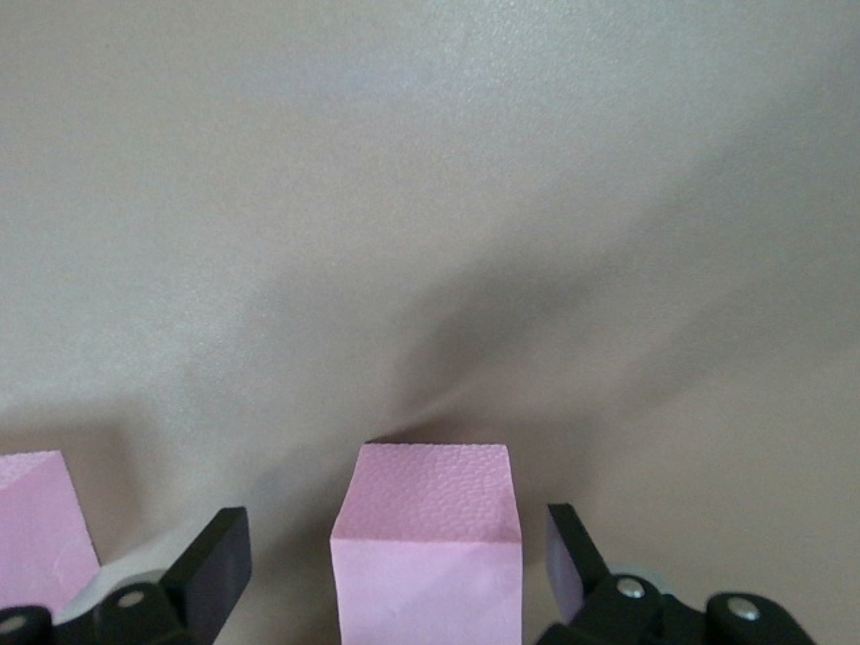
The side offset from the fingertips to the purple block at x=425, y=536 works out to 0.8 centimeters to the right.
